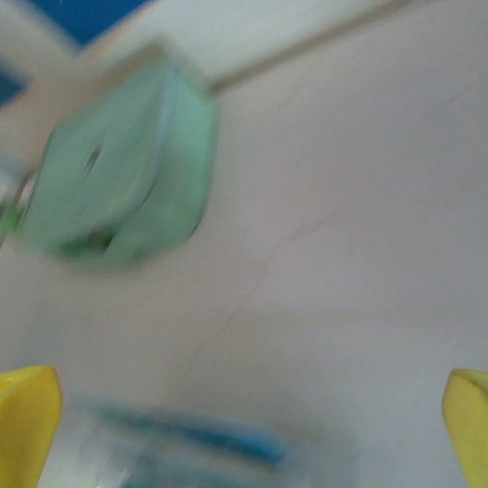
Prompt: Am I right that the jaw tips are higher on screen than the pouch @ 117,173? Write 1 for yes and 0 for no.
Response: 0.

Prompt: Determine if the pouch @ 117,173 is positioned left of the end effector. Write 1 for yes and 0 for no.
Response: 1

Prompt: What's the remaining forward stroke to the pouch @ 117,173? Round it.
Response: Measured along the approach axis, the fingertips are short of the pouch @ 117,173 by 35 centimeters.

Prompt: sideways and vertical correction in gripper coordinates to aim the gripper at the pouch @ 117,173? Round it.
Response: To line the gripper up with the pouch @ 117,173 in its own frame, it should move 15 centimeters left and 5 centimeters down.

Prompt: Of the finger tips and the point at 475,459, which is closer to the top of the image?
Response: The finger tips are closer to the top edge than the point at 475,459.

